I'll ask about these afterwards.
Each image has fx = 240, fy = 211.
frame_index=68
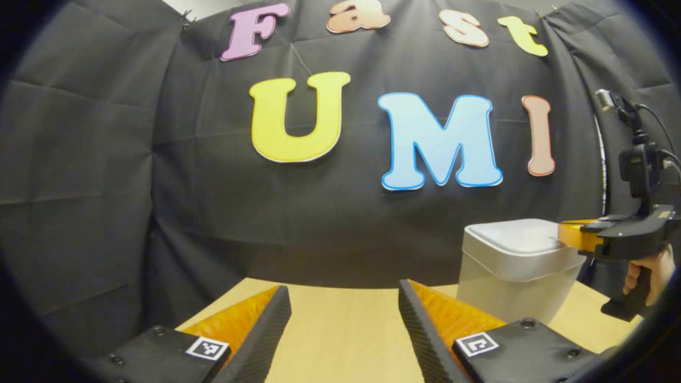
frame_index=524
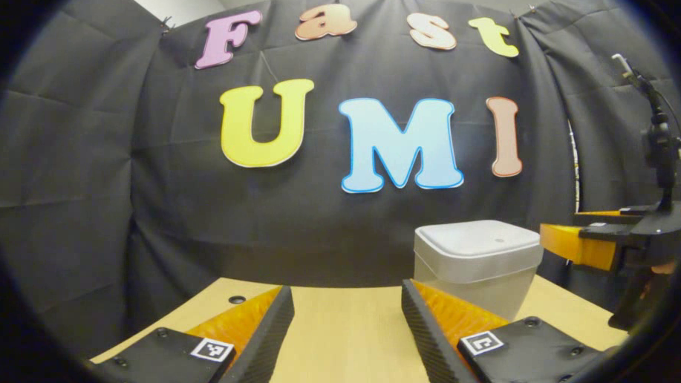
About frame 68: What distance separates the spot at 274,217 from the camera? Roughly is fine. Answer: 77 cm
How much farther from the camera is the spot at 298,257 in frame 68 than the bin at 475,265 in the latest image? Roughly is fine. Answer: 47 cm
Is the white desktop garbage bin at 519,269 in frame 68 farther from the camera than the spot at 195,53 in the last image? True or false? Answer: false
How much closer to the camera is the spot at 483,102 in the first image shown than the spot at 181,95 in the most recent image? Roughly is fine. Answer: 15 cm
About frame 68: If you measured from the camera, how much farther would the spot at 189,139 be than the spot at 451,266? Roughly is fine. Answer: 11 cm
